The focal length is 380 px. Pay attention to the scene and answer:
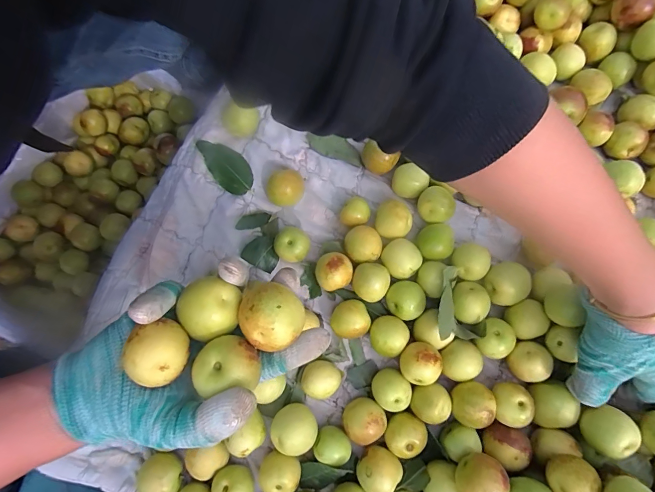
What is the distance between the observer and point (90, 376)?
0.748ft

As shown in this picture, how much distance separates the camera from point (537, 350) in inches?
12.95

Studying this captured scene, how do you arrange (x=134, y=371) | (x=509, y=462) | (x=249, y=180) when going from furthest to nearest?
(x=249, y=180) > (x=509, y=462) > (x=134, y=371)

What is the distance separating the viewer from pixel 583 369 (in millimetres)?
290

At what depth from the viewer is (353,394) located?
352mm

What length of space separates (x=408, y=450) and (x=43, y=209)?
1.897 ft

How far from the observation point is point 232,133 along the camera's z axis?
39.4cm

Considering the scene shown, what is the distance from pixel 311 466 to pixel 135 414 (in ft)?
0.586

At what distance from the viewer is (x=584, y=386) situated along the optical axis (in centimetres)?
29.1

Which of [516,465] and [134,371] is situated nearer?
[134,371]

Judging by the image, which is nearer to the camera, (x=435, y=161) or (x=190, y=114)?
(x=435, y=161)

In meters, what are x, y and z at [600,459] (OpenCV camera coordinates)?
(0.223, 0.174, 0.308)

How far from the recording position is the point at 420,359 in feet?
1.036

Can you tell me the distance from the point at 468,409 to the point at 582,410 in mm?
92

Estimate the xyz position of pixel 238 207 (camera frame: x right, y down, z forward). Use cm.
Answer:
(-8.9, -3.8, 38.0)

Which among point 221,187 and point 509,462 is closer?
point 509,462

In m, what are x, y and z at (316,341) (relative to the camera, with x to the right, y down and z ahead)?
(-0.007, 0.058, 0.232)

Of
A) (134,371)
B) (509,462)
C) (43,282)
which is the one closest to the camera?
(134,371)

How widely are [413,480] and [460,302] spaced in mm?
157

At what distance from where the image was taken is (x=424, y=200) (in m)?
0.359

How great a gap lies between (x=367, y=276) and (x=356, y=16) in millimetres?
228

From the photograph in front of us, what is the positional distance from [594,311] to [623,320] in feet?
0.058

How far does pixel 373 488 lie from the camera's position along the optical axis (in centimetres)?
31.1
